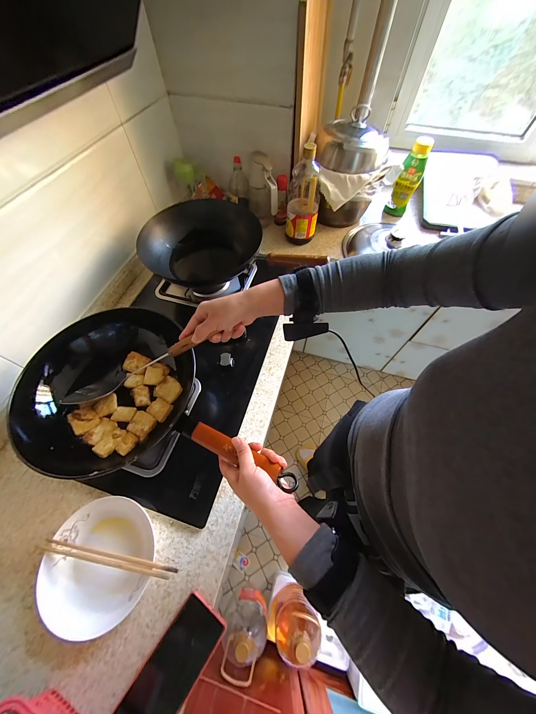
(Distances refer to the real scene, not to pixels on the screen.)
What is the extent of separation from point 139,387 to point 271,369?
298mm

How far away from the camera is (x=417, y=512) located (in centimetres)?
23.0

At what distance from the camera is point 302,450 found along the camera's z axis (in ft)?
3.999

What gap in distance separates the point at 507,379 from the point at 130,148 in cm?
92.9

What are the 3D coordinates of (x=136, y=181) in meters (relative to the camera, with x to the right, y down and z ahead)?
(-0.381, -0.510, 0.715)

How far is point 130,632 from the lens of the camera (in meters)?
0.388

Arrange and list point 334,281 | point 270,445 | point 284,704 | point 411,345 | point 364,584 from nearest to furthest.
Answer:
1. point 364,584
2. point 334,281
3. point 284,704
4. point 411,345
5. point 270,445

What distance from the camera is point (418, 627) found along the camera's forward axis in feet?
0.783

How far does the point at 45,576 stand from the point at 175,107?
44.95 inches

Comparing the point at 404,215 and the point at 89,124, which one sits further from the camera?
the point at 404,215

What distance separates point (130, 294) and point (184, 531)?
0.653 metres

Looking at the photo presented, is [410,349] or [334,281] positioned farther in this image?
[410,349]

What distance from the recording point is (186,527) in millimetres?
456

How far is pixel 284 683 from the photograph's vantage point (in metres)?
0.802

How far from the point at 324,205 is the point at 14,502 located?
1047 millimetres

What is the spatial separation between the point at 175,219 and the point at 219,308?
1.556ft

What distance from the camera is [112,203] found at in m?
0.668

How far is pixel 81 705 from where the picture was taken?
347 millimetres

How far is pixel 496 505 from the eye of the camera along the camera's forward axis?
0.558 feet

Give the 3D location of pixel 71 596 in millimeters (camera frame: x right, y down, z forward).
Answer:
(-312, 381, 391)

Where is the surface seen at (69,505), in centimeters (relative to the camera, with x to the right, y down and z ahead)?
(-37.7, 28.3, 46.8)

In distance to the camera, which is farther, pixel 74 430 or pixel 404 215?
pixel 404 215

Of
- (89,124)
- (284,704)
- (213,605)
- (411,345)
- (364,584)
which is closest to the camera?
(364,584)
